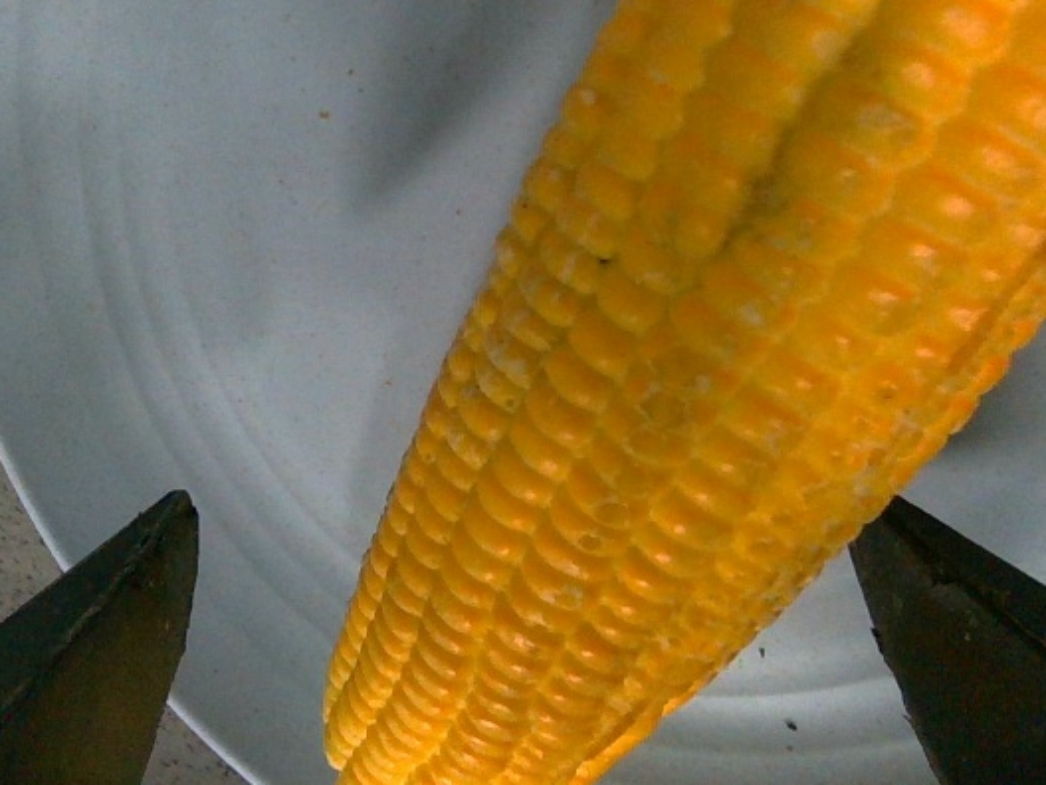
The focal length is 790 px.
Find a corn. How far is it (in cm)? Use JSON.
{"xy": [801, 213], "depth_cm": 6.1}
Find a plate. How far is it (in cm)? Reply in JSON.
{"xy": [232, 96], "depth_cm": 13.0}
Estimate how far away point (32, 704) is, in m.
0.066
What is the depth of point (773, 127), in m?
0.062
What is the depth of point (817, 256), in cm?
6.1
